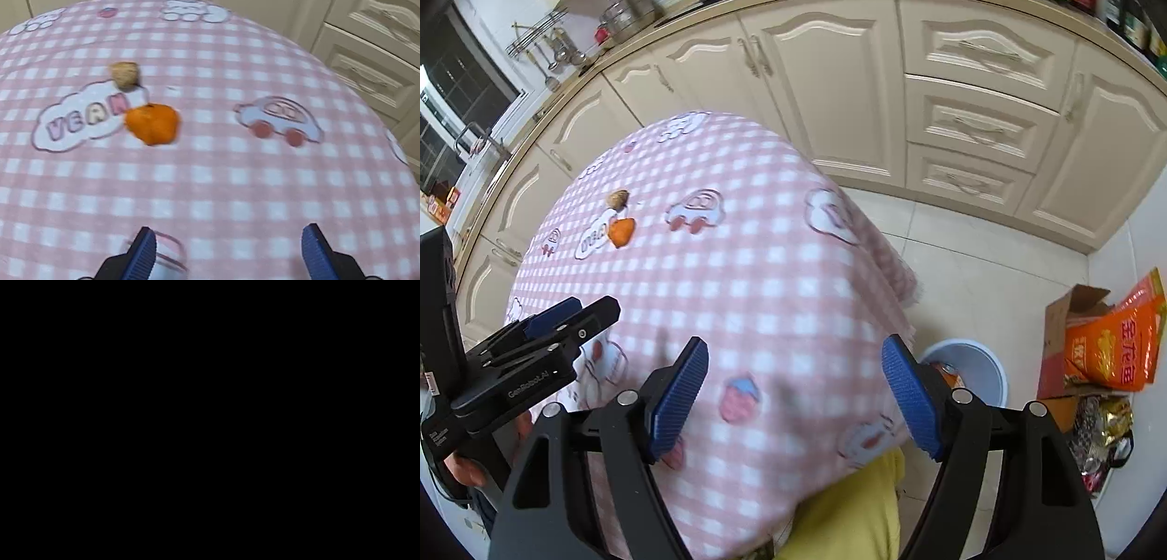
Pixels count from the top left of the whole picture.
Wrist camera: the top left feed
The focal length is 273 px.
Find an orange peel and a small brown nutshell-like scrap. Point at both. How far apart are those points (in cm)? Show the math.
Orange peel: pixel (153, 128), depth ≈ 17.7 cm
Small brown nutshell-like scrap: pixel (124, 73), depth ≈ 19.3 cm
Offset across the image ≈ 5.4 cm
Depth offset = 19.3 − 17.7 = 1.6 cm
Distance = √(offset across the image² + depth offset²) = √(5.4² + 1.6²) = 5.6 cm
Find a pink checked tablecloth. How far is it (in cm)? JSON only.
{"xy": [225, 175], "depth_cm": 17.7}
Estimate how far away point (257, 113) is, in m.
0.206
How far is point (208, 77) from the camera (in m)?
0.219
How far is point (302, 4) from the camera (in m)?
0.631
